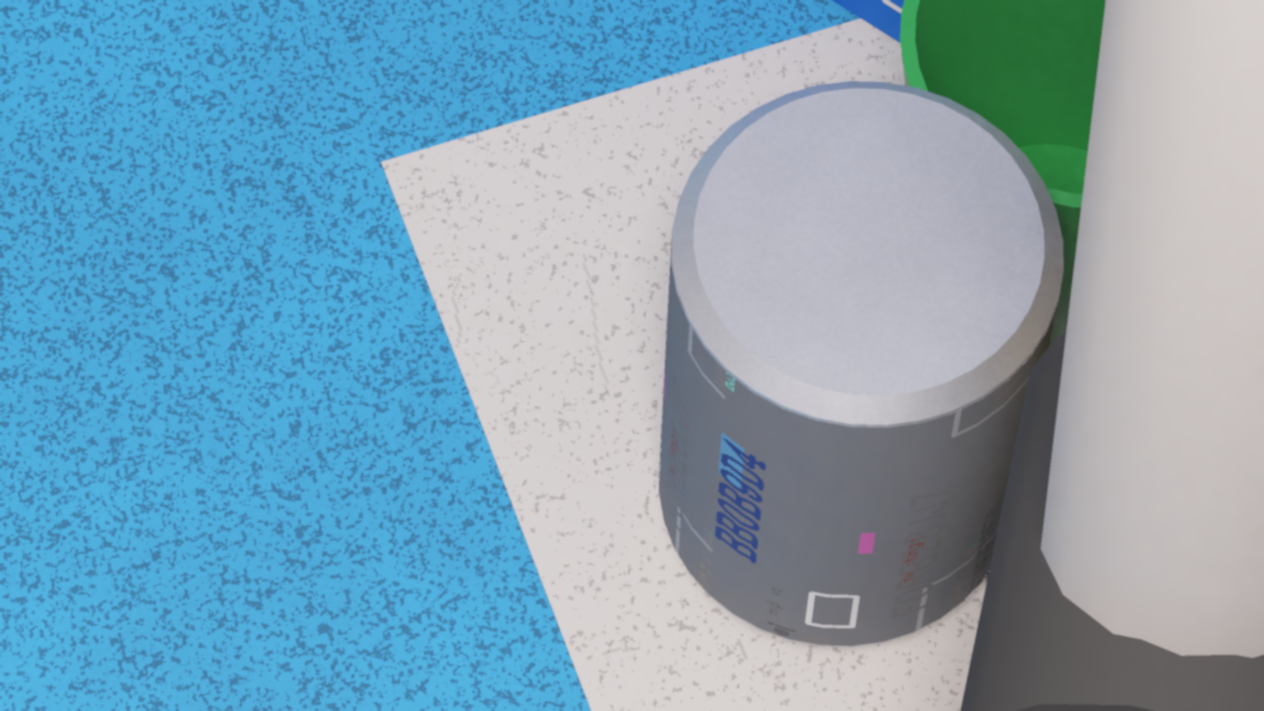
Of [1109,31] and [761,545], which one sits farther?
[761,545]

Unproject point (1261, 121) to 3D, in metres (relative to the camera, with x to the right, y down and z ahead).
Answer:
(0.079, -0.029, 0.554)

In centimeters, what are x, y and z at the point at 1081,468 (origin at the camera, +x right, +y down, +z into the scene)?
(6.8, 1.7, 66.6)

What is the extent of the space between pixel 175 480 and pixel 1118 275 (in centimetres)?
35.7

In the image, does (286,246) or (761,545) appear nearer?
(761,545)

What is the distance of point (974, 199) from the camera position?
0.833 m

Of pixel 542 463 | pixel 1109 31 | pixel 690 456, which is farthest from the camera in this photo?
pixel 542 463

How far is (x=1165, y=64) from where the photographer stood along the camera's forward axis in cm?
55.8

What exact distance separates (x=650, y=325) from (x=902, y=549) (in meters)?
0.102

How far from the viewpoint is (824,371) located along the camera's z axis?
0.816 metres

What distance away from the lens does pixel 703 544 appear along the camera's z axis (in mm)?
893

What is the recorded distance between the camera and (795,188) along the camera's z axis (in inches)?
32.83

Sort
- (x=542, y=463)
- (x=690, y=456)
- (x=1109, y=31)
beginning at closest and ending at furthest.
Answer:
(x=1109, y=31) < (x=690, y=456) < (x=542, y=463)

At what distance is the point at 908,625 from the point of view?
90.2cm

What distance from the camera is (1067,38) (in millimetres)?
932

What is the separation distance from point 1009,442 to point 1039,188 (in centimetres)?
5.2

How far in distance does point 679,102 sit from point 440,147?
0.176 ft

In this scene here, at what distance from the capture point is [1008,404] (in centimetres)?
83.4

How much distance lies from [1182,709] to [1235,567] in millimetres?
34

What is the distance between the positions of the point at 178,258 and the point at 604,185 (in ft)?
0.307

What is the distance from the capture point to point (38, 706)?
0.902 m

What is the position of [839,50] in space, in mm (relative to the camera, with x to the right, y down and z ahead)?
(46, -67, 977)

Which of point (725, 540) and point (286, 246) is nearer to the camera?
point (725, 540)
